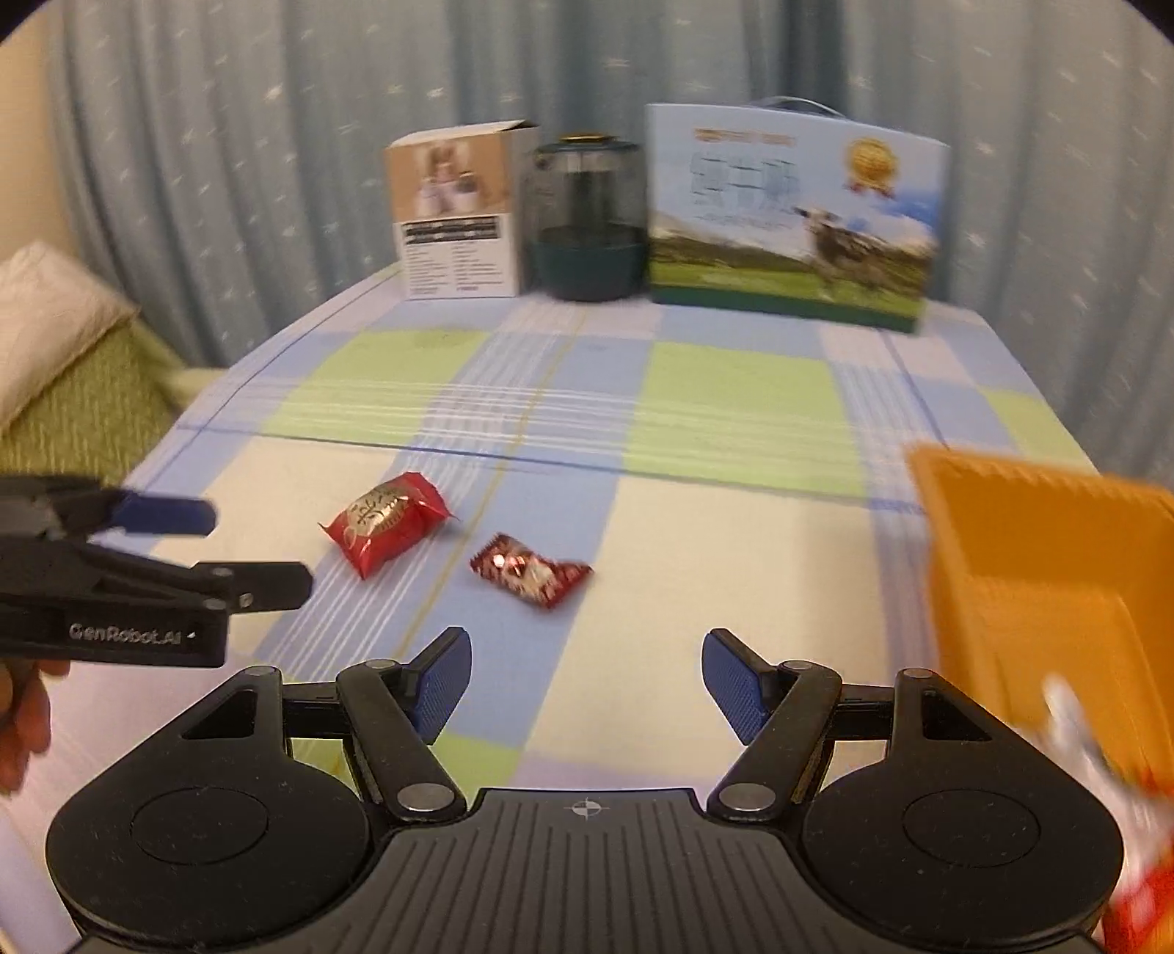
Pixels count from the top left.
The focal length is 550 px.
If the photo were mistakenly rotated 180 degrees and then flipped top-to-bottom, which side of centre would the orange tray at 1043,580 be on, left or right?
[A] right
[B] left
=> B
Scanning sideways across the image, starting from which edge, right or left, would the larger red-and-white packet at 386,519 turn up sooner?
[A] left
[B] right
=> A
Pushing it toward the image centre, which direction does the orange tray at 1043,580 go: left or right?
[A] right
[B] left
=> B
